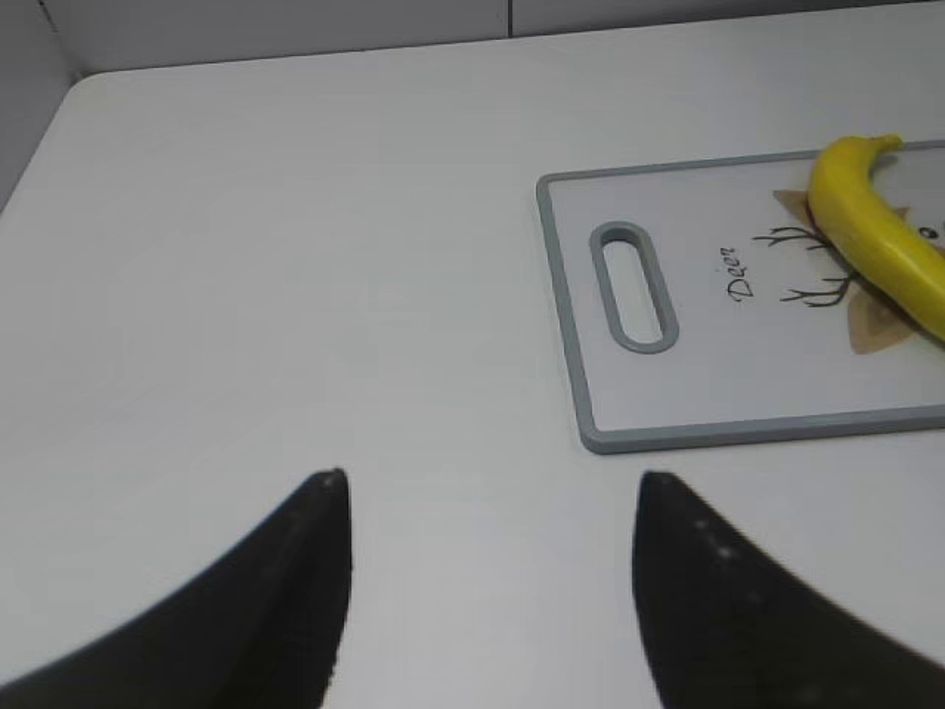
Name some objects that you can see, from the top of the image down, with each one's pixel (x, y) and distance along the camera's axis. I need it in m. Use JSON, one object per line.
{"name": "yellow banana", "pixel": [845, 206], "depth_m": 0.437}
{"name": "white cutting board", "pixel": [746, 362], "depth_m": 0.406}

